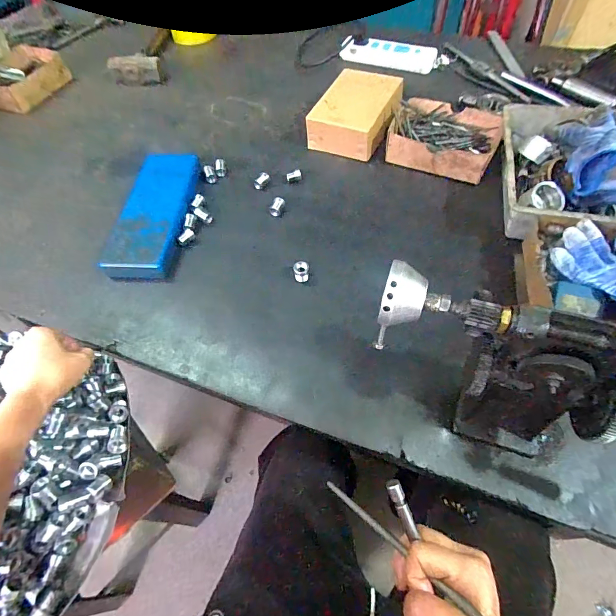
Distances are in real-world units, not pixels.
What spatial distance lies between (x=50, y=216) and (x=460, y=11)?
144.0 cm

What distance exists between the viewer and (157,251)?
1.689 feet

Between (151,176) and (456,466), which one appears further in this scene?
(151,176)

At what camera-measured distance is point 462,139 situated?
0.61 metres

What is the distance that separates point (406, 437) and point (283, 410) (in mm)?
139

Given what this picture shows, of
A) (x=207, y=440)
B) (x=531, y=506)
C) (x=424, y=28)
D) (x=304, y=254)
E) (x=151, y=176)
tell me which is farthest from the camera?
(x=424, y=28)

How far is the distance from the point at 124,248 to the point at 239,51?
0.65 metres

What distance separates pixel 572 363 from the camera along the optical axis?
0.28 m

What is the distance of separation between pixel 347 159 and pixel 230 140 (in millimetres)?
222

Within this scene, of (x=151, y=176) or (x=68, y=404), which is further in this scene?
(x=151, y=176)

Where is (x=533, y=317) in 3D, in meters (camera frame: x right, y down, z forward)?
(0.163, 0.007, 0.269)

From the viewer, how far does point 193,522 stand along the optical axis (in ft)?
2.74

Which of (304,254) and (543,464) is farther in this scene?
(304,254)

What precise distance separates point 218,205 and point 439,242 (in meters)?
0.35

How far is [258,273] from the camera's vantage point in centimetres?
52.8

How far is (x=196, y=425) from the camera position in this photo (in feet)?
3.17

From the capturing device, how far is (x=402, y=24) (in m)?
1.26

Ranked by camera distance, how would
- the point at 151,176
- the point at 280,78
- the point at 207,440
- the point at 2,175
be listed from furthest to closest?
the point at 207,440 → the point at 280,78 → the point at 2,175 → the point at 151,176

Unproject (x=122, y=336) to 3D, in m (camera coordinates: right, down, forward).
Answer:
(-0.240, 0.037, 0.480)

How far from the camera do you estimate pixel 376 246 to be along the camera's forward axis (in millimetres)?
549

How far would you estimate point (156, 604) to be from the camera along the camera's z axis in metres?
0.78

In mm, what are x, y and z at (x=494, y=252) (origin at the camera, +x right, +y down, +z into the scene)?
(259, -77, 517)

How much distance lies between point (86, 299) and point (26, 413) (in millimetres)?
212
